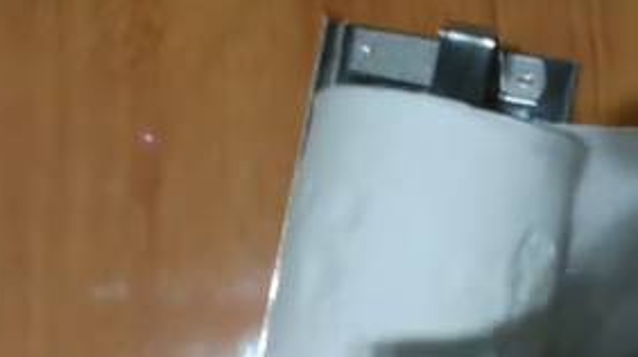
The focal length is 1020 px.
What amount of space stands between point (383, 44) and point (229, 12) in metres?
0.066

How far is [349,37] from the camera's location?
16.30 inches

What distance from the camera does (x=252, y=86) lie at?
423mm

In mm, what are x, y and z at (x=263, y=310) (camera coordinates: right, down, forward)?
(-23, 54, 414)

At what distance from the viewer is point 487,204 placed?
0.302m

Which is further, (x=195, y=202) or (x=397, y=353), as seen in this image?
(x=195, y=202)

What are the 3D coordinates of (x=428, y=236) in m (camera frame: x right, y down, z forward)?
(0.032, 0.017, 0.300)

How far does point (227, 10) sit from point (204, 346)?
0.454 ft

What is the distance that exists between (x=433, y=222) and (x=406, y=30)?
0.459ft

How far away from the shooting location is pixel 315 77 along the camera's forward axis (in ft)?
1.352

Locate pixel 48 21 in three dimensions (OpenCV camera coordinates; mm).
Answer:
(-112, -65, 433)

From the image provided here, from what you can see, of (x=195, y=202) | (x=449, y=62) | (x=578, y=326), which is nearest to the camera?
(x=449, y=62)

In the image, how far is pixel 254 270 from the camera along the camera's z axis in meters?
0.416

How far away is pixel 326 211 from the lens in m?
0.314

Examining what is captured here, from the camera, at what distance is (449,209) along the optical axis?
0.985 ft

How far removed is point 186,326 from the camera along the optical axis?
416 mm

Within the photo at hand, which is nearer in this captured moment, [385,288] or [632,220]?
[385,288]

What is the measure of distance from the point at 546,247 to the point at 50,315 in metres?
0.214

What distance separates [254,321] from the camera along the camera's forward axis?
41.4 centimetres

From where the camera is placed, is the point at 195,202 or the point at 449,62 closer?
the point at 449,62

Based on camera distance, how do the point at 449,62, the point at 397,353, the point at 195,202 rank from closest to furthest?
the point at 397,353 → the point at 449,62 → the point at 195,202

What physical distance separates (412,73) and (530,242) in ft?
0.395

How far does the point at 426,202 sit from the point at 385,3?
0.143m
